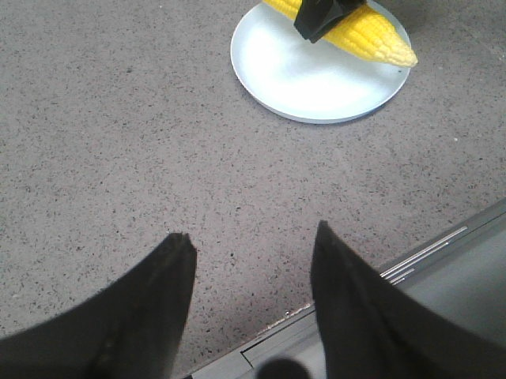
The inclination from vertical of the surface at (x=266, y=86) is 76 degrees.
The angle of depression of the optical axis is 64 degrees.
